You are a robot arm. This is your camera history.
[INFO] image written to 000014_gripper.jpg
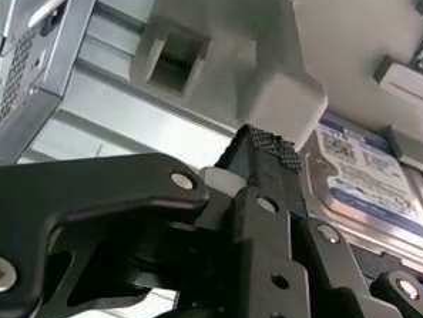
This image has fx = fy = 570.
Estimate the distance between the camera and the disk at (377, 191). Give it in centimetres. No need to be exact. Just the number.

30

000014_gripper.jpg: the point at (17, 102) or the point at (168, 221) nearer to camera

point at (168, 221)

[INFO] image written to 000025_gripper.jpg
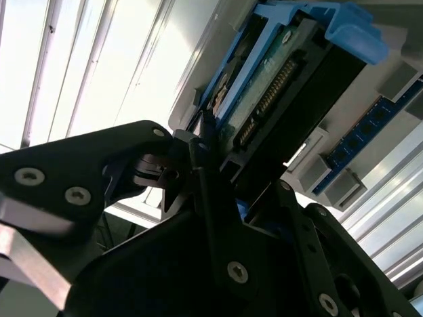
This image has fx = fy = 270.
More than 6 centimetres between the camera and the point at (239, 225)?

yes

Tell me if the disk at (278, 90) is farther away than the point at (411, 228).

no

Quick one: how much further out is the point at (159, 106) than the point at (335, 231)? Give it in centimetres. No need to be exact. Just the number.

15

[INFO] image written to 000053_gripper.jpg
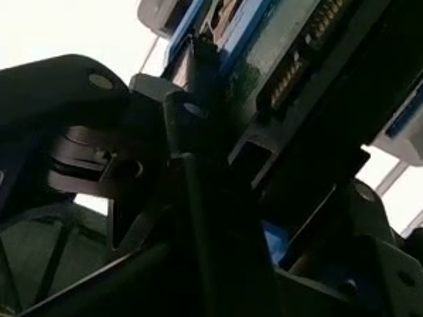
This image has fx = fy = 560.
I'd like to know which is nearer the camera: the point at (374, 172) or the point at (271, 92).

point at (271, 92)

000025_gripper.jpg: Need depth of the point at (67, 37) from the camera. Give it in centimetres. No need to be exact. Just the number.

23

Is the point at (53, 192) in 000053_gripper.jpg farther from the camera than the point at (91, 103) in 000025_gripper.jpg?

no

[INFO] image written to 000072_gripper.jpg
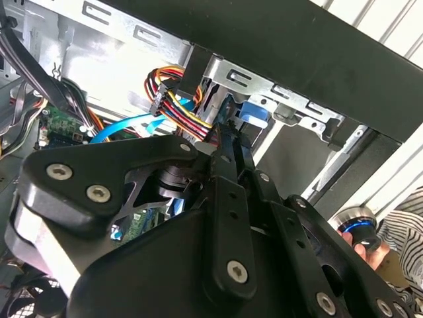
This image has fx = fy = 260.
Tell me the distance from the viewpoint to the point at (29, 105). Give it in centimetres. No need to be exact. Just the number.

25

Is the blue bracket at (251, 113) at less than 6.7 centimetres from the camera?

no

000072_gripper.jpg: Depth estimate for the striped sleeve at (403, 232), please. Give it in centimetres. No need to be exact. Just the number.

69

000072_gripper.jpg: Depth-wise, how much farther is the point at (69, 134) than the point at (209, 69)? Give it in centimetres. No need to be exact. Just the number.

18

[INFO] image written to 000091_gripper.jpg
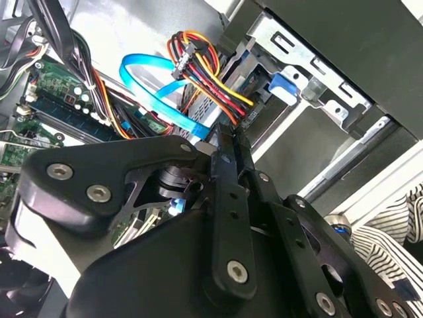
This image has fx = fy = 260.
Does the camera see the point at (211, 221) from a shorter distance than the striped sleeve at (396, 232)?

yes

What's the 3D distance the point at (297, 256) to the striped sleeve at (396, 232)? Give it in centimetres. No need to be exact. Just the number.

78

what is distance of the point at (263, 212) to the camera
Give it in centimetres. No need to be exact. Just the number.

10

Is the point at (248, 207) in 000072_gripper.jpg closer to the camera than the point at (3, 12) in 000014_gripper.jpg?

yes

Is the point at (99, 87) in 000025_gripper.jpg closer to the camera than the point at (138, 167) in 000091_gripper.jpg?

no

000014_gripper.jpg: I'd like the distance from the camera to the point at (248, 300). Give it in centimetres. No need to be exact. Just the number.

8

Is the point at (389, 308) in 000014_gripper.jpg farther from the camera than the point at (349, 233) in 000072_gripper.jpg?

no

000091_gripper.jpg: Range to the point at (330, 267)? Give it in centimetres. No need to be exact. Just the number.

10

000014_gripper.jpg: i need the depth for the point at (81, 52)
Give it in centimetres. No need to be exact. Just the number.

37

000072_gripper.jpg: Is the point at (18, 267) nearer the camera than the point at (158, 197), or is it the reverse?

point at (158, 197)

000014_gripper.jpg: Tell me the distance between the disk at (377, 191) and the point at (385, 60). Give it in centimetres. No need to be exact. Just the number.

10

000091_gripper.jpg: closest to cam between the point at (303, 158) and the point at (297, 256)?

point at (297, 256)

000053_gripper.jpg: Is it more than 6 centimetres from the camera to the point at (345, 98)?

yes

